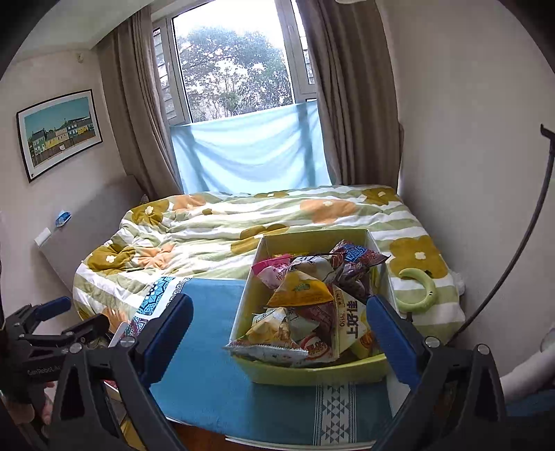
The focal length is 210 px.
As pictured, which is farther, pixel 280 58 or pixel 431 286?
pixel 280 58

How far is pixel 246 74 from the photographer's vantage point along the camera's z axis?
124.1 centimetres

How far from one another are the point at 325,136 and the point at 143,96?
1372mm

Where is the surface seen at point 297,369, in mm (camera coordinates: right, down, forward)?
(26, 170, 236)

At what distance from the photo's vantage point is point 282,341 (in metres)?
0.24

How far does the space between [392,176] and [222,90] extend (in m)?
1.43

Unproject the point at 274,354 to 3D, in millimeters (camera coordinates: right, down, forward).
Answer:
(-4, 146, 237)

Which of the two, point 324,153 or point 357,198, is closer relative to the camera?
point 357,198

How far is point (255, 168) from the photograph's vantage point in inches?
63.81

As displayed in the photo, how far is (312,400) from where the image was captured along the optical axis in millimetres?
285

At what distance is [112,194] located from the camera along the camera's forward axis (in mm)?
1256

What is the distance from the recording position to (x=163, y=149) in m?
1.38

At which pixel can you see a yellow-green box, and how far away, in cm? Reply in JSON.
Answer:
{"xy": [312, 373], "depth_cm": 23.8}

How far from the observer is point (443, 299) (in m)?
0.53

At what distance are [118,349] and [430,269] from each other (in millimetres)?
865

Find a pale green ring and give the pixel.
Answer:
(418, 291)

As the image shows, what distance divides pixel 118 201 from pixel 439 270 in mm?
1995

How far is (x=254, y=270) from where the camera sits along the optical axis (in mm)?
395

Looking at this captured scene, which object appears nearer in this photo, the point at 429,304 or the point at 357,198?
the point at 429,304
